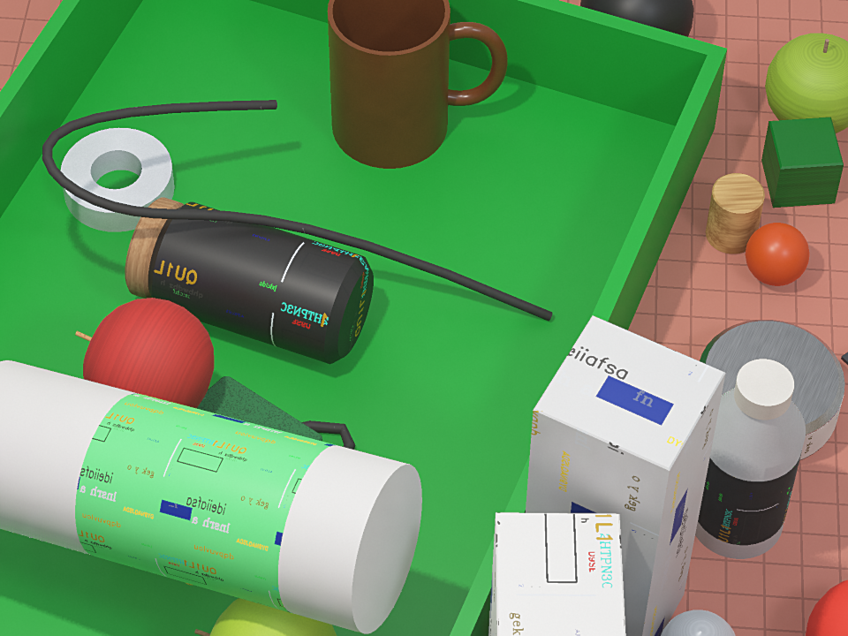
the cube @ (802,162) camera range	1.4m
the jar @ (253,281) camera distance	1.4m
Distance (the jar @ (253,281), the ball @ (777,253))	0.3m
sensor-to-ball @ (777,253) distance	1.4m
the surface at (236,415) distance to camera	1.3m
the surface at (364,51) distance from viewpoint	1.4m
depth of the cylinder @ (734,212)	1.4m
